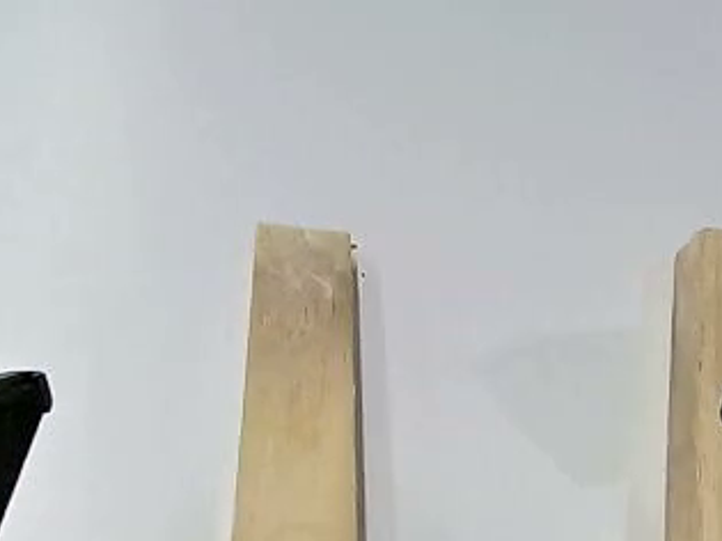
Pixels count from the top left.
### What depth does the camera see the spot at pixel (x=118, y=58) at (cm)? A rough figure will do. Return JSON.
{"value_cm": 24}

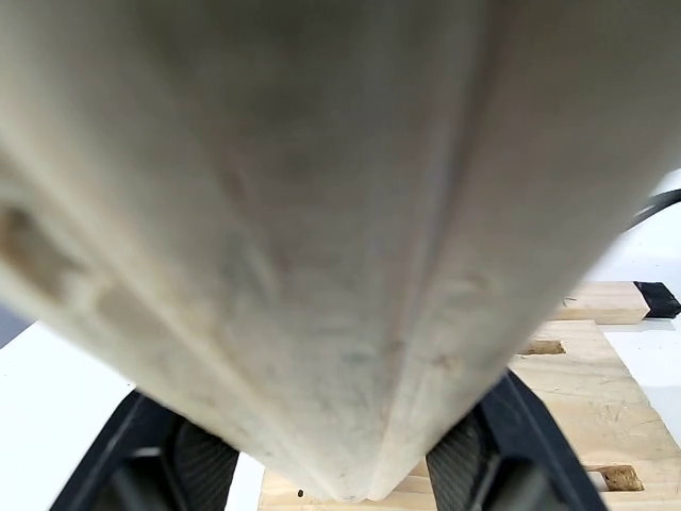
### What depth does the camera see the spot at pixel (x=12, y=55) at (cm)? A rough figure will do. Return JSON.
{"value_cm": 3}

